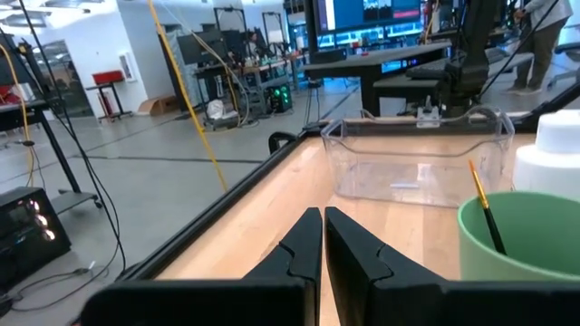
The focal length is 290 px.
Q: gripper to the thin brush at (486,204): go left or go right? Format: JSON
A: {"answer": "right"}
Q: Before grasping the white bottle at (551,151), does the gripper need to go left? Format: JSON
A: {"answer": false}
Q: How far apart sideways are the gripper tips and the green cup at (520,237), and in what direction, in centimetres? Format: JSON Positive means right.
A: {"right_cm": 15.0}
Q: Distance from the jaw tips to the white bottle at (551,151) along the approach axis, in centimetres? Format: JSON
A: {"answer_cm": 11.2}
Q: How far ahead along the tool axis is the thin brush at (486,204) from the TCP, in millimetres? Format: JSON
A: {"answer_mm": 79}
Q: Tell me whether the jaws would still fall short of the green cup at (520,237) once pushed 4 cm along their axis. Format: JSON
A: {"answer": true}
